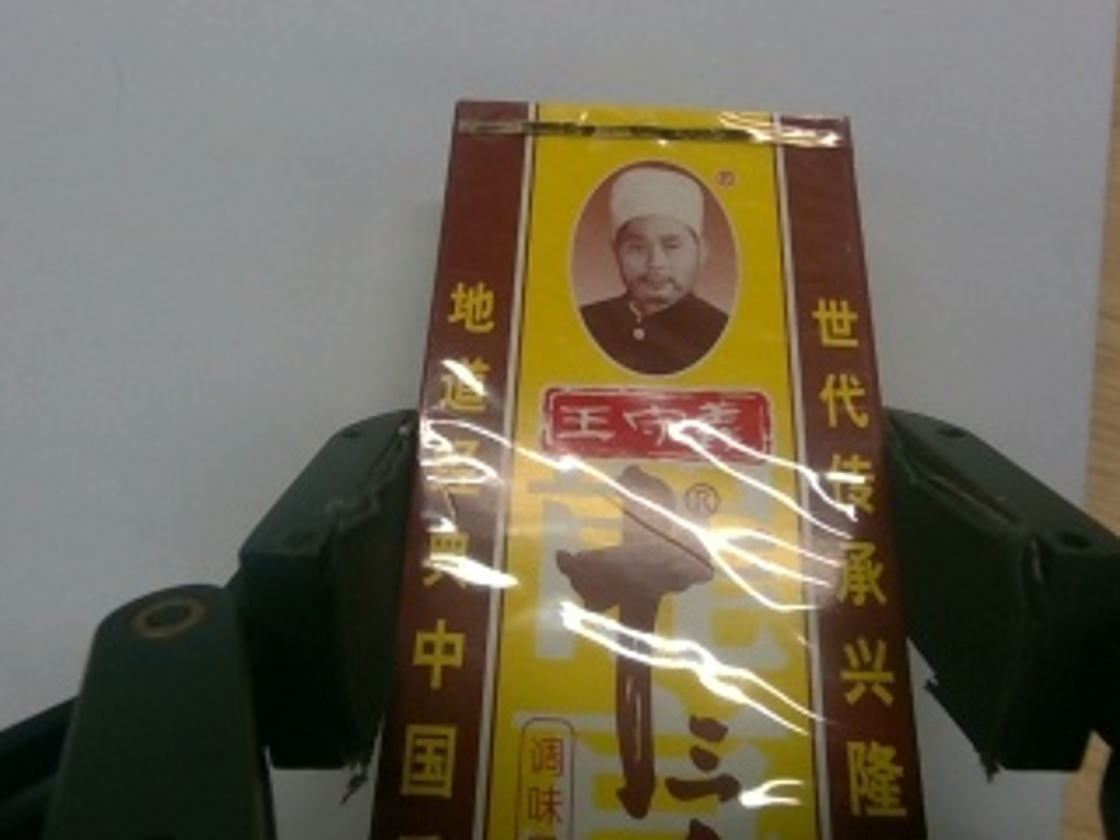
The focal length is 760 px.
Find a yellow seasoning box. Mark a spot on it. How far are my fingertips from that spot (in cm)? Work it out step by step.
Where the fingertips would meet: pixel (636, 463), depth ≈ 11.2 cm
Yellow seasoning box: pixel (656, 687), depth ≈ 8.0 cm
Forward = object depth - fingertip depth = 8.0 - 11.2 = -3.2 cm
Right of the fingertips ≈ 0.0 cm
Down from the fingertips ≈ 2.2 cm
Straight-line distance = sqrt(forward^2 + right^2 + down^2) = sqrt((-3.2)^2 + 0.0^2 + 2.2^2) = 3.9 cm
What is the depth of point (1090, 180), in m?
0.152
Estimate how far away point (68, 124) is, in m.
0.147
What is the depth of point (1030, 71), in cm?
15.8
